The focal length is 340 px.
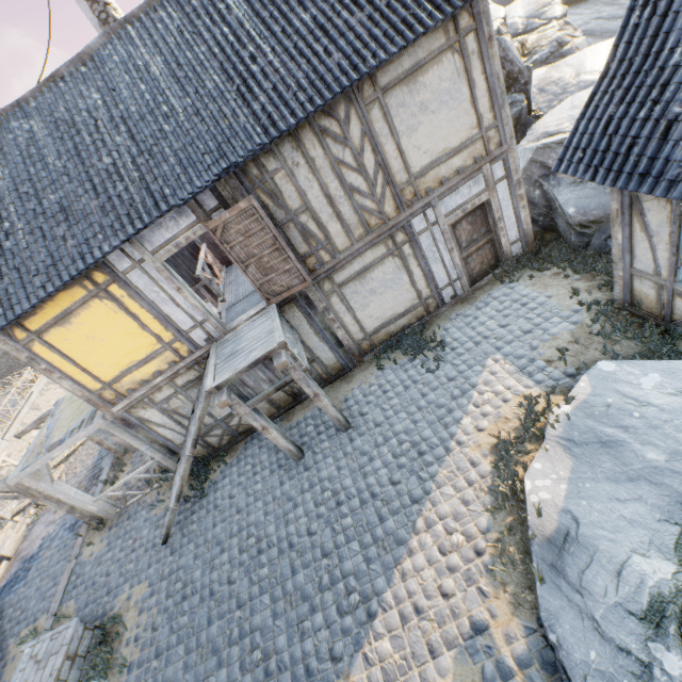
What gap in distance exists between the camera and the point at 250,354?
6938 millimetres

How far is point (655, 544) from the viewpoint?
4.12 metres

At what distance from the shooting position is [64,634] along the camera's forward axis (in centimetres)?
732

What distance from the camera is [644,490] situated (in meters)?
4.52

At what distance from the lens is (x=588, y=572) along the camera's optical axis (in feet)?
13.9

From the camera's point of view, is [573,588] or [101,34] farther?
[101,34]

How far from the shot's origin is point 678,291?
5570 mm

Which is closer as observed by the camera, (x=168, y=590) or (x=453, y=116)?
(x=453, y=116)

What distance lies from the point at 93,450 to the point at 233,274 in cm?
1023

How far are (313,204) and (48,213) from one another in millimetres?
5145

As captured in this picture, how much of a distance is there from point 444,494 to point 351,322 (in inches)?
183

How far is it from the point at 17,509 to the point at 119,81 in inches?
638

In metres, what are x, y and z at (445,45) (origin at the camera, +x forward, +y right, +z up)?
(6.45, 1.98, 5.59)

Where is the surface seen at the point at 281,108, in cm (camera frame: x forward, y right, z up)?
(600, -104, 410)

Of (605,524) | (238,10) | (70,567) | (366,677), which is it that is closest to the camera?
(605,524)

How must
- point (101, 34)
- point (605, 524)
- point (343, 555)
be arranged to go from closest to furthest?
point (605, 524)
point (343, 555)
point (101, 34)

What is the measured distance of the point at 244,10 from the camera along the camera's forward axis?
662 cm

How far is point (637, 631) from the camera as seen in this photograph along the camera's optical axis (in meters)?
3.67

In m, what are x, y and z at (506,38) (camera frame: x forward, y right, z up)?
(10.06, 4.89, 8.91)

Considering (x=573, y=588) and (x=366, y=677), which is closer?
(x=573, y=588)

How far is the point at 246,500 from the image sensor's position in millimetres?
8398

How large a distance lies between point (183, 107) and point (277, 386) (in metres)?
5.66

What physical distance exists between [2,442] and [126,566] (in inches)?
822
